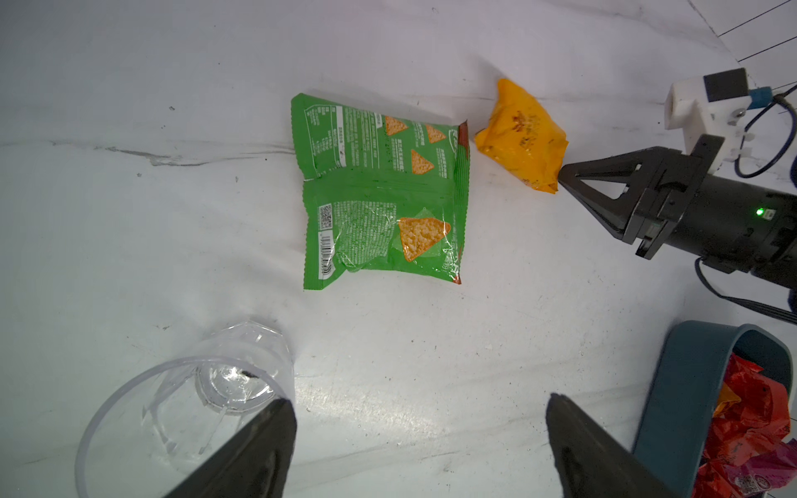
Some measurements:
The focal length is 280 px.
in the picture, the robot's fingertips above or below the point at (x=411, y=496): above
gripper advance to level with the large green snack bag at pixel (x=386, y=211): 12 centimeters
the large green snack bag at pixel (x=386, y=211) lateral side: left
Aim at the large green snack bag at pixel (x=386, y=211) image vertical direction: up
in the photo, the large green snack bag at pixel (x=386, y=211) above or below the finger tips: above
